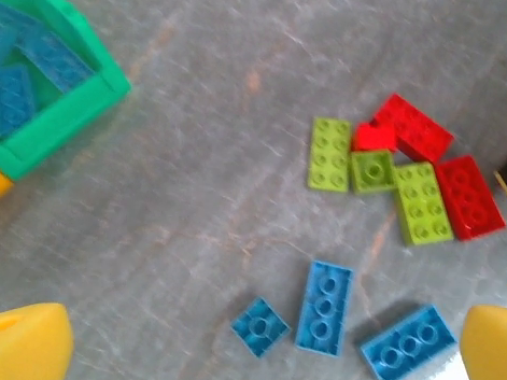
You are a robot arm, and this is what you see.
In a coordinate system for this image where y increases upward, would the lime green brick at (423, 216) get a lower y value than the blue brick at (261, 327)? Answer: no
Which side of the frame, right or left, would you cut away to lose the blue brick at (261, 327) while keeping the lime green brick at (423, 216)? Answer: left
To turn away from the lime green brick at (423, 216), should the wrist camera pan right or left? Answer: left
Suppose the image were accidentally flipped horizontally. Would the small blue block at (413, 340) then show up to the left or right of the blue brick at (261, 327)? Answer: left
